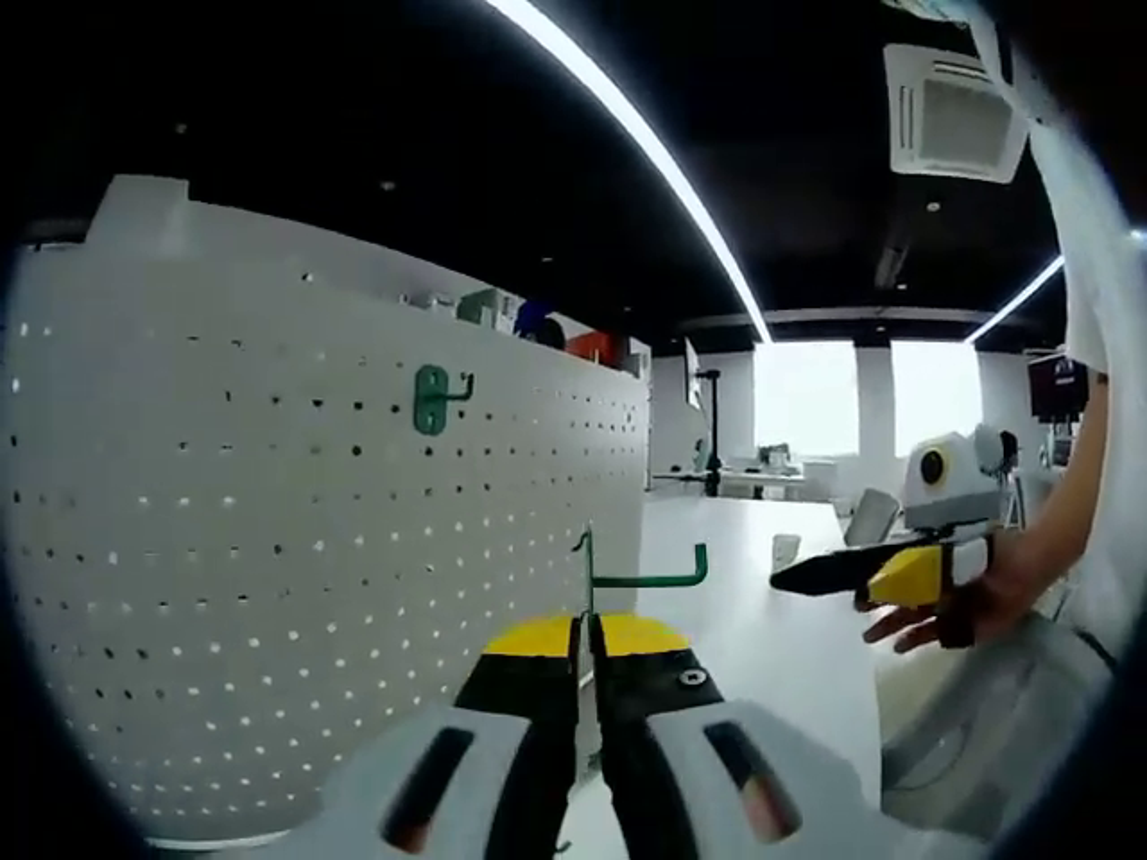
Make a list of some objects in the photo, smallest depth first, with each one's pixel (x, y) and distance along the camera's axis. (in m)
1. gray chair: [871, 522], 0.791 m
2. gray chair: [821, 477], 3.445 m

